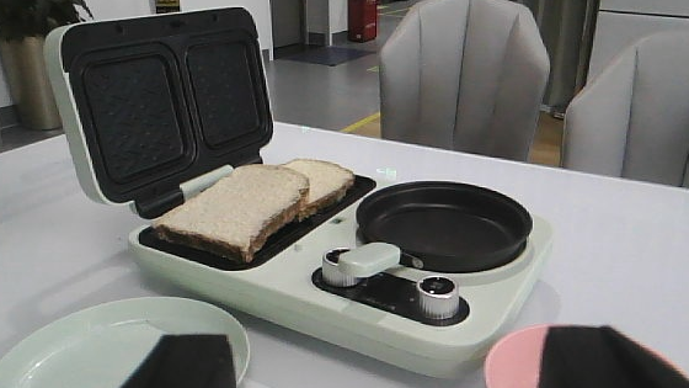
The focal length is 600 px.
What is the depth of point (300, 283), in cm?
48.6
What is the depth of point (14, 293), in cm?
58.3
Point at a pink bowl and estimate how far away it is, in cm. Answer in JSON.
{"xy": [512, 367], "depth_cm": 42.7}
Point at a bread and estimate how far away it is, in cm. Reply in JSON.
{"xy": [230, 219], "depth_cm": 54.8}
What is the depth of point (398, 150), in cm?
98.6
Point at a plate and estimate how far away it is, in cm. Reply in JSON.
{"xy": [52, 382], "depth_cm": 46.0}
